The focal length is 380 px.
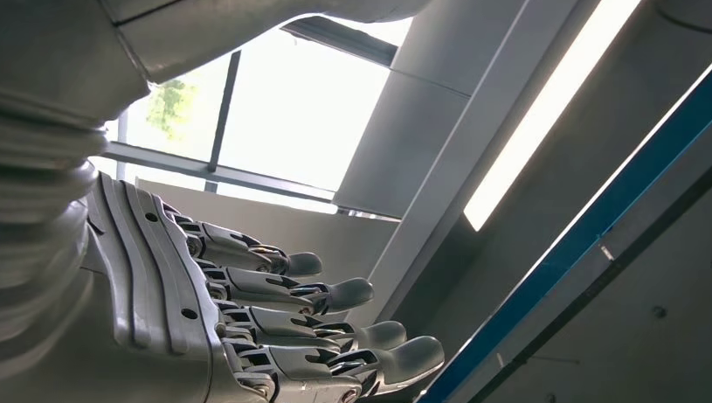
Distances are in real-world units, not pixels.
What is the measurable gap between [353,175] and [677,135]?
130.4 centimetres

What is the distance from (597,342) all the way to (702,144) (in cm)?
88.2

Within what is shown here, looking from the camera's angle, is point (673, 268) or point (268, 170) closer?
point (673, 268)

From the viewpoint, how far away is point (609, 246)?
51.51 inches

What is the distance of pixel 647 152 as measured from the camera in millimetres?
1087

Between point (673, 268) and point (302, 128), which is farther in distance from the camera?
point (302, 128)

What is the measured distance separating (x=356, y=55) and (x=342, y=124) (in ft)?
1.19

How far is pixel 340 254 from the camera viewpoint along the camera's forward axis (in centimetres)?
231.8

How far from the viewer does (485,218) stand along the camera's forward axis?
1.49 meters

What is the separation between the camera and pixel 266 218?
2144mm

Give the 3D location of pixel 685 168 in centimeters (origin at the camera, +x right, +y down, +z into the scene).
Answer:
(104.5, -10.5, 119.2)

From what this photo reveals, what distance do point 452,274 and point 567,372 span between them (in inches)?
30.27

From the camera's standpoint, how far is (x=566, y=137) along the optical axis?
1.71 m

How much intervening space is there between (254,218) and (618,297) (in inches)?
70.09

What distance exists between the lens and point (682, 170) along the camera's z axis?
3.921ft

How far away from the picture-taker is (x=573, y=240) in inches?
47.88

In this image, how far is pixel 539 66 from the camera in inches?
67.52

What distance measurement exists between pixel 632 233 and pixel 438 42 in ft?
3.56

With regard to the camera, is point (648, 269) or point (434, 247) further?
point (434, 247)

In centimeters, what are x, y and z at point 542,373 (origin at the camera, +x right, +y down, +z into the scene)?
(88.5, 81.9, 177.7)

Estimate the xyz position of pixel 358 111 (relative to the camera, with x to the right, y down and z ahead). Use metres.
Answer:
(0.014, -0.475, 1.990)
